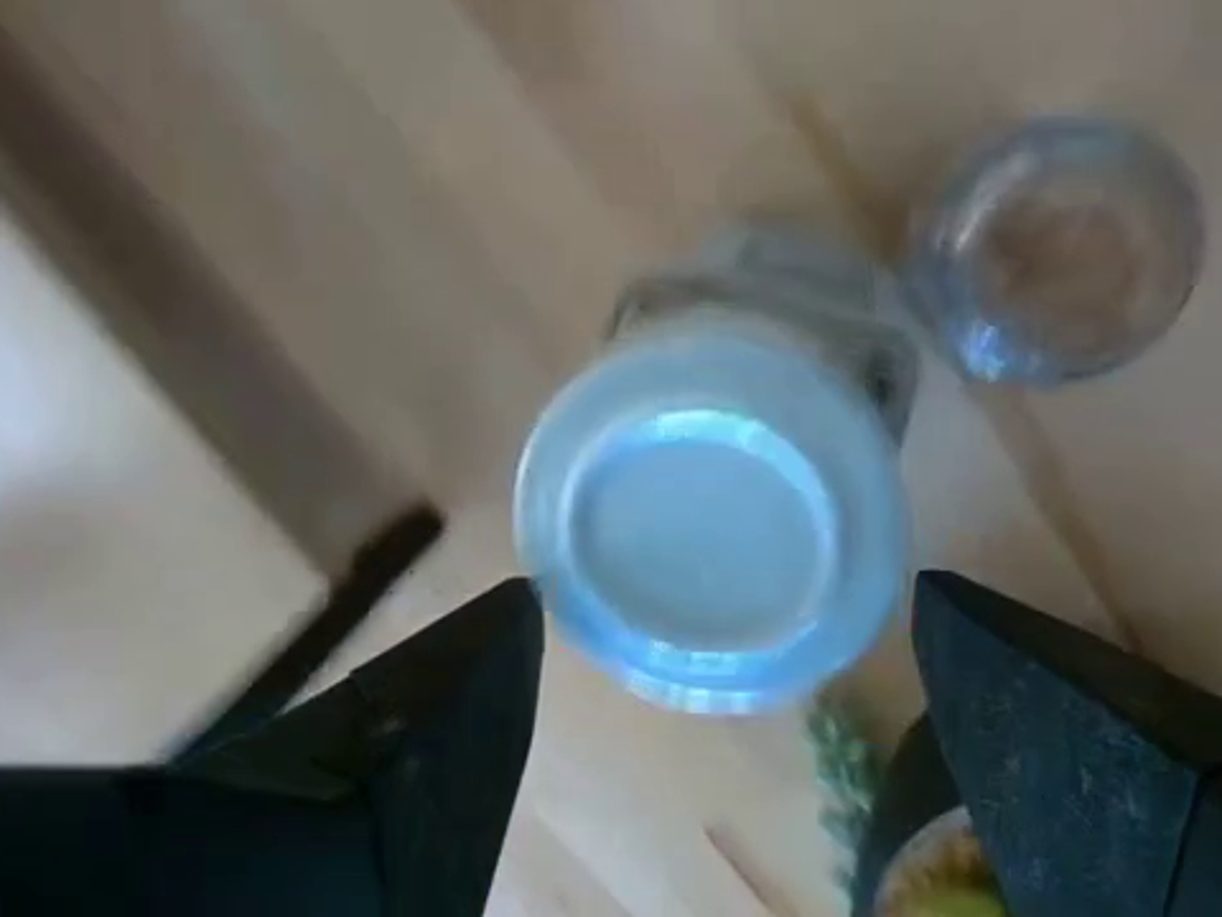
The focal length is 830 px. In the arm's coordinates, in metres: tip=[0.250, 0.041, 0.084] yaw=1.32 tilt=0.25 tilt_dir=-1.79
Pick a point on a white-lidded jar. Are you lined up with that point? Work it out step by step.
White-lidded jar: at (714, 541)
Where the gripper would land: (736, 609)
Offset right in the image ≈ -0.002 m
Offset up in the image ≈ 0.014 m
Image right, in the arm's axes = (cos(yaw), sin(yaw)) = (cos(1.32), sin(1.32)) = (0.248, 0.969)
Image up, in the arm's axes = (-sin(yaw), cos(yaw)) = (-0.969, 0.248)
Move = offset right × image right + offset up × image up = -0.002 × (0.248, 0.969) + 0.014 × (-0.969, 0.248) = (-0.014, 0.002) m
Goal = tip + move = (0.250, 0.041) + (-0.014, 0.002) = (0.236, 0.043) m
Distance to move = √((-0.014)² + 0.002²) = 0.014 m
Lined up (within 0.02 m)? 0.014 < 0.02, so yes
